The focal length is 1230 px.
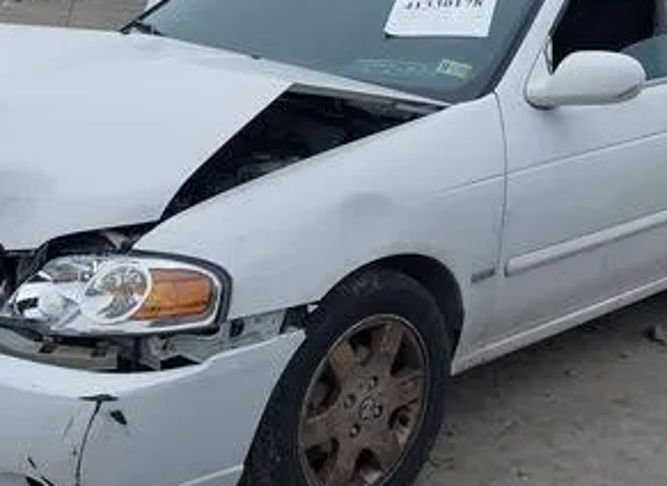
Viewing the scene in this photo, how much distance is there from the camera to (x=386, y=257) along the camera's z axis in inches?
126

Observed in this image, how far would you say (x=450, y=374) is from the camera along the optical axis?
3.59 meters

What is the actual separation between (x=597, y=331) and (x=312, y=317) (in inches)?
93.1

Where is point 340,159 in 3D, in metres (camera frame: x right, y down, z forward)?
(0.02, -0.21, 3.13)

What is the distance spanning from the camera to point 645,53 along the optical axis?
14.4 feet

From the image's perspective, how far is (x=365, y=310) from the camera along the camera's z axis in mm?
3154

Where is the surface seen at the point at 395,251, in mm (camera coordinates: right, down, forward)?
(160, 20, 3204)

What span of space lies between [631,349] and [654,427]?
73 cm

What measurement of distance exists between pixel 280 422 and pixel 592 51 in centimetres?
164

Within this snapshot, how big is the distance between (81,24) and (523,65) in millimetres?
11978

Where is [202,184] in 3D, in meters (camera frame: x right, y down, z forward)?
(-0.33, -0.15, 3.05)

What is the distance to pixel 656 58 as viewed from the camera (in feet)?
14.5

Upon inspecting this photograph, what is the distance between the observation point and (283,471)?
10.0 feet

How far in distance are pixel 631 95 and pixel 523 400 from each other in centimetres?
118

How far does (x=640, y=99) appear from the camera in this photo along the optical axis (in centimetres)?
418

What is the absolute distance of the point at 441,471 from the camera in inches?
148

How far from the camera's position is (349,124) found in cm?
352
